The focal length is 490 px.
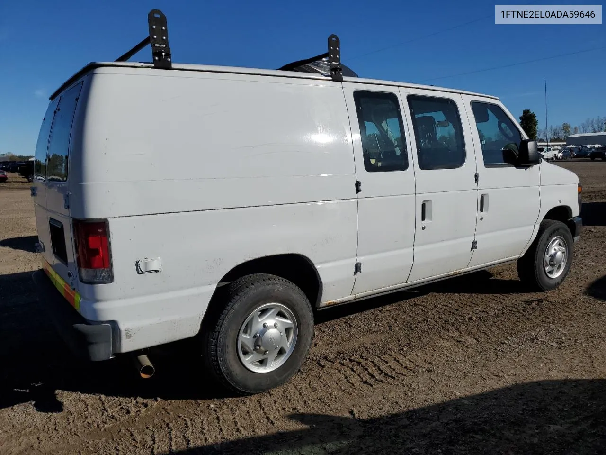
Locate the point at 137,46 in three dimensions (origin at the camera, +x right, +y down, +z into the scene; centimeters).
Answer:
(-117, -127, 343)

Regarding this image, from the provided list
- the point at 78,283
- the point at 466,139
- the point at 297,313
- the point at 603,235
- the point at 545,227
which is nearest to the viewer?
the point at 78,283

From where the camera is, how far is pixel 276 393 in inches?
142

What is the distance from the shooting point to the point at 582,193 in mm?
17297

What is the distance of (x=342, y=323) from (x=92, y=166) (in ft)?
9.77

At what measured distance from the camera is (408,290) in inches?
239

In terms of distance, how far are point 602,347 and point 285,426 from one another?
2.90 metres

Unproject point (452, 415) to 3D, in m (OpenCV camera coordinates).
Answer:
(0.98, 1.23, 3.19)

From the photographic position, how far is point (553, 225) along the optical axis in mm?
5707

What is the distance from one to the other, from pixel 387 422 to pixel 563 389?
136 cm

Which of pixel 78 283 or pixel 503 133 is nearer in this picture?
pixel 78 283

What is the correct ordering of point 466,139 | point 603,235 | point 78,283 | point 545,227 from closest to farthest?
point 78,283, point 466,139, point 545,227, point 603,235

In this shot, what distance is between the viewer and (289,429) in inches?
122

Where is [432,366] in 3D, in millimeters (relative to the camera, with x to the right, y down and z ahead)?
(1040, 1116, 3920)

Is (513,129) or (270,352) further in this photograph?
(513,129)

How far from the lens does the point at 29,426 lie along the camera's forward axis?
325 cm

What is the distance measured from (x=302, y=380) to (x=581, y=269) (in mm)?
4962

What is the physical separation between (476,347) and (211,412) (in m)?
2.34

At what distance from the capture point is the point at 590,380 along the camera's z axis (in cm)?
359

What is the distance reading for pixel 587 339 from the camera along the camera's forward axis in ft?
14.3

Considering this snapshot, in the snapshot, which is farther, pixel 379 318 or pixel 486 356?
pixel 379 318

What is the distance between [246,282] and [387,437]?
4.42ft

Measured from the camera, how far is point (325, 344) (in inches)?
175
